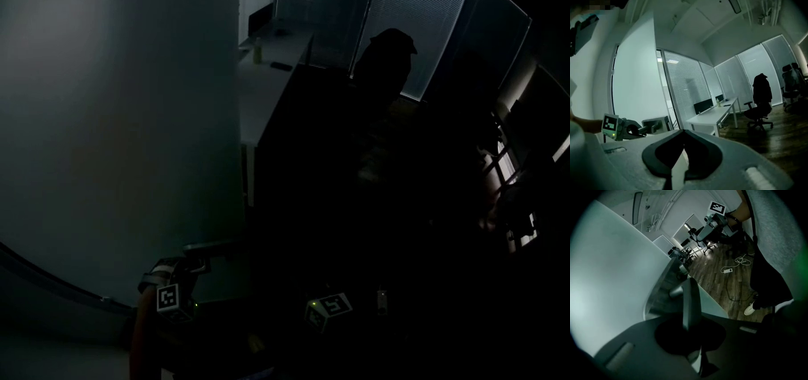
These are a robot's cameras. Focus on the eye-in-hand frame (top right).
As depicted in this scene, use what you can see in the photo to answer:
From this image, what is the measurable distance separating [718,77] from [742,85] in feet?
3.42

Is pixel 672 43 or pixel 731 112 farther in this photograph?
pixel 731 112

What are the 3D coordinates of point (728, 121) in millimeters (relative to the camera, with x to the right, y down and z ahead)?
(1399, 920, 2009)

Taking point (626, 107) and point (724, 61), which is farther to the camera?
point (724, 61)

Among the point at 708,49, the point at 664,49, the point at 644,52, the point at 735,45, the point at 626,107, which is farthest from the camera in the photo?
the point at 708,49

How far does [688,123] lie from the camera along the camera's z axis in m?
1.12

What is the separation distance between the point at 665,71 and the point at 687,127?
1104mm

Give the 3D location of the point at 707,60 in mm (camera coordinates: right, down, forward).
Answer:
(783, -1463, 2527)

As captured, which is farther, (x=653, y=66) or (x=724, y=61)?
(x=724, y=61)

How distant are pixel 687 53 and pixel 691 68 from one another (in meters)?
0.54

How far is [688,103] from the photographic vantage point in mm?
1303

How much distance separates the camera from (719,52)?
2.41 m

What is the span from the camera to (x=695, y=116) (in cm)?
133.0

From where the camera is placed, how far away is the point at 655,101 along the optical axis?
2.907 feet

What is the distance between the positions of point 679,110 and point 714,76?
6.855 feet

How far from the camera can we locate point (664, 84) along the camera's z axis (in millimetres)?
1055

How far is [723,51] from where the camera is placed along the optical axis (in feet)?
7.56

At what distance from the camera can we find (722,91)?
2.71 metres

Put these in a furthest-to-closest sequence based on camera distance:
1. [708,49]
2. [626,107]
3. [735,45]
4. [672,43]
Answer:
[708,49] → [735,45] → [672,43] → [626,107]

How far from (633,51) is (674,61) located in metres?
0.84

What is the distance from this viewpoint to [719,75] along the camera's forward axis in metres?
2.72

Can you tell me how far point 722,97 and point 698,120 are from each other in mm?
1916

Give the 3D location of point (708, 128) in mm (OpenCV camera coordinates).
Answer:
(489, 834, 1491)
